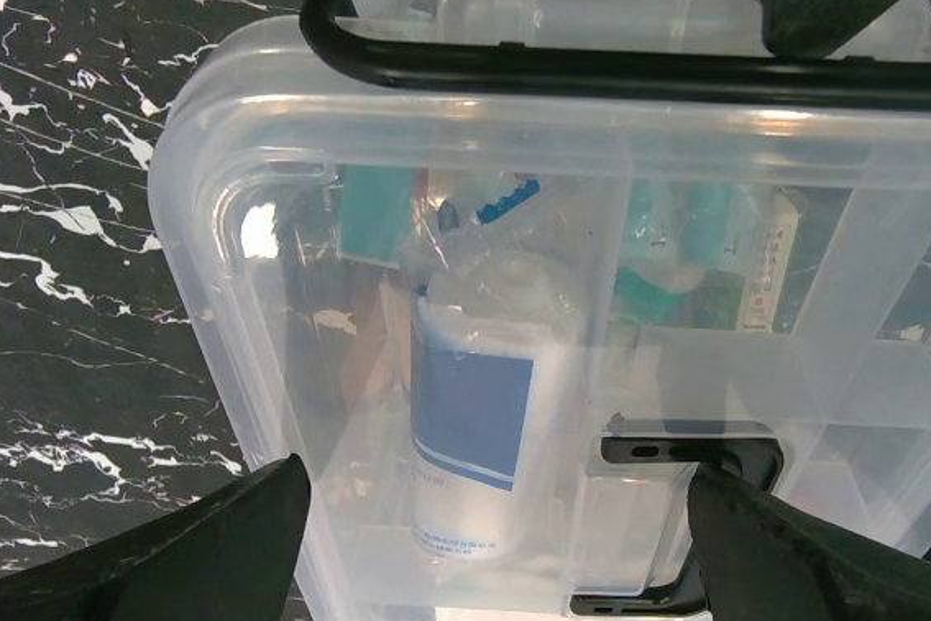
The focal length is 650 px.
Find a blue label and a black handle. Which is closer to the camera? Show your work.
Blue label: pixel (468, 395), depth ≈ 12.8 cm
Black handle: pixel (511, 69), depth ≈ 8.8 cm
Depths: 8.8 < 12.8
Closer: black handle
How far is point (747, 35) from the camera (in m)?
0.088
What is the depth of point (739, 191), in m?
0.098
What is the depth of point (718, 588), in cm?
12.6
